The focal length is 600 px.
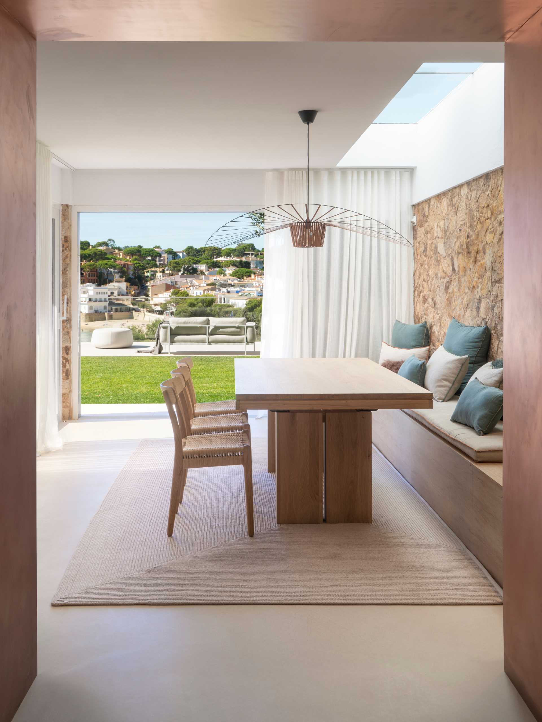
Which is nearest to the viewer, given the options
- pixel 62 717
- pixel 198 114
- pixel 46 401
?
pixel 62 717

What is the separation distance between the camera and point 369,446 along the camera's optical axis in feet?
11.3

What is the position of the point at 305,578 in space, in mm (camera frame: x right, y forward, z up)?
(158, 2719, -986)

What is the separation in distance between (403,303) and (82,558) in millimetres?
4321

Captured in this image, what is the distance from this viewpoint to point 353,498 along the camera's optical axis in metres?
3.43

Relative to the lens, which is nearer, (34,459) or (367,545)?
(34,459)

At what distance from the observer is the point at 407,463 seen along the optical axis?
414 cm

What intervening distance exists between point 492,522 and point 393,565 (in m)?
0.50

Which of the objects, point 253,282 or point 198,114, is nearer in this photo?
point 198,114

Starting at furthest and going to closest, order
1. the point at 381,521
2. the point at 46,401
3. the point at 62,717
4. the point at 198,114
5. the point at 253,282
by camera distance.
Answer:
the point at 253,282 → the point at 46,401 → the point at 198,114 → the point at 381,521 → the point at 62,717

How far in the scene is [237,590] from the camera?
260 cm

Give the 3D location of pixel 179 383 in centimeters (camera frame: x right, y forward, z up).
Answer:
(-55, 364, -14)

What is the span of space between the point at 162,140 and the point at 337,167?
1.99 meters

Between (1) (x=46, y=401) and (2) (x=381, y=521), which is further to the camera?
(1) (x=46, y=401)

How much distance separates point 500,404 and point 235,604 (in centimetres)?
180

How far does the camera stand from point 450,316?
5215 mm

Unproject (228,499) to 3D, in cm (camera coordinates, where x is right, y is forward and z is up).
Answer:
(-27, 380, -87)

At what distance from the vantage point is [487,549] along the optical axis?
279cm

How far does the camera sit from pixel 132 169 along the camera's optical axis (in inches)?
241

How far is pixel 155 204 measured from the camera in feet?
20.2

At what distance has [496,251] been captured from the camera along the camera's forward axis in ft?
14.0

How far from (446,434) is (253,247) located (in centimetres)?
481

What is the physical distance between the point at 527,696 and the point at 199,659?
42.3 inches
